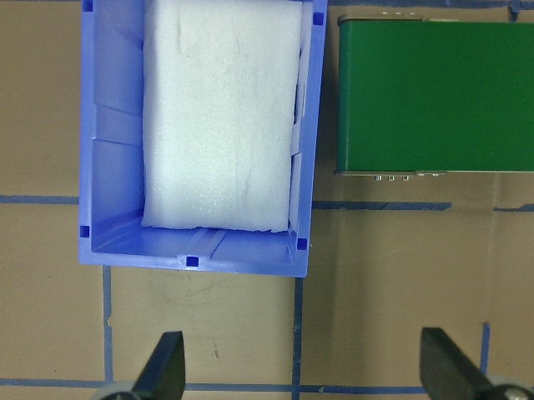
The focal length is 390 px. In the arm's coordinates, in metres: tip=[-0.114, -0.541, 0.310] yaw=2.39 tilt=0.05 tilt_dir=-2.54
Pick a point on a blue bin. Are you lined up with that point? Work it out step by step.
Blue bin: pixel (113, 239)
Spot straight below the gripper: (280, 241)
Gap right in the image ≈ -0.162 m
Gap up in the image ≈ 0.010 m
Image right, in the arm's axes = (cos(yaw), sin(yaw)) = (cos(2.39), sin(2.39)) = (-0.731, 0.683)
Image up, in the arm's axes = (-sin(yaw), cos(yaw)) = (-0.683, -0.731)
Move = gap right * image right + gap up * image up = -0.162 * (-0.731, 0.683) + 0.010 * (-0.683, -0.731) = (0.112, -0.118) m
New position = tip + move = (-0.114, -0.541) + (0.112, -0.118) = (-0.002, -0.659) m
Length of the move = sqrt(0.112^2 + (-0.118)^2) = 0.163 m
Lined up (within 0.02 m)? 0.163 >= 0.02, so no
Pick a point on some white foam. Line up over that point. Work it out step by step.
White foam: pixel (221, 57)
Spot straight below the gripper: (280, 241)
Gap right in the image ≈ -0.060 m
Gap up in the image ≈ 0.200 m
Image right, in the arm's axes = (cos(yaw), sin(yaw)) = (cos(2.39), sin(2.39)) = (-0.731, 0.683)
Image up, in the arm's axes = (-sin(yaw), cos(yaw)) = (-0.683, -0.731)
Move = gap right * image right + gap up * image up = -0.060 * (-0.731, 0.683) + 0.200 * (-0.683, -0.731) = (-0.093, -0.187) m
New position = tip + move = (-0.114, -0.541) + (-0.093, -0.187) = (-0.207, -0.728) m
Length of the move = sqrt((-0.093)^2 + (-0.187)^2) = 0.209 m
Lined up to begin with (within 0.02 m)? 0.209 >= 0.02, so no
